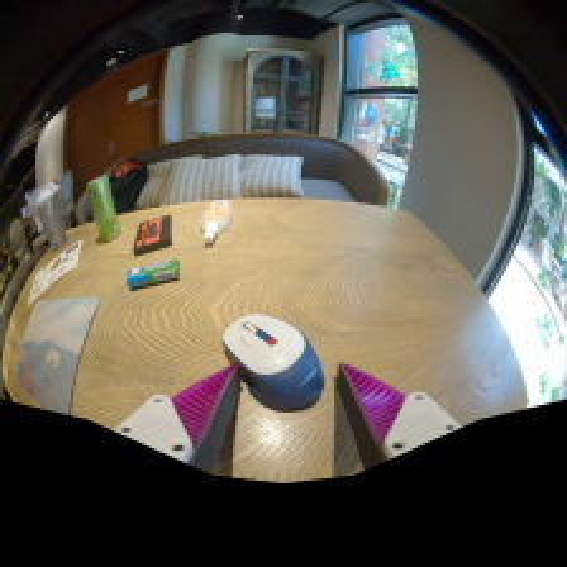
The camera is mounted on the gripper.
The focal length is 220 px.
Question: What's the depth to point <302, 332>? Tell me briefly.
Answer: Depth: 24.0 centimetres.

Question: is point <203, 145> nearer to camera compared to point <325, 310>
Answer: Nope.

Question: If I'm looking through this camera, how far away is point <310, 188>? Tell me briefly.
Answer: Estimated at 110.7 centimetres.

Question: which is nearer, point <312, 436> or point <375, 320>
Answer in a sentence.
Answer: That would be point <312, 436>.

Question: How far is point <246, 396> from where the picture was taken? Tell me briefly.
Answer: About 18.2 centimetres.

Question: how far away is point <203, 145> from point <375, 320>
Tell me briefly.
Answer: 145.0 centimetres or so.

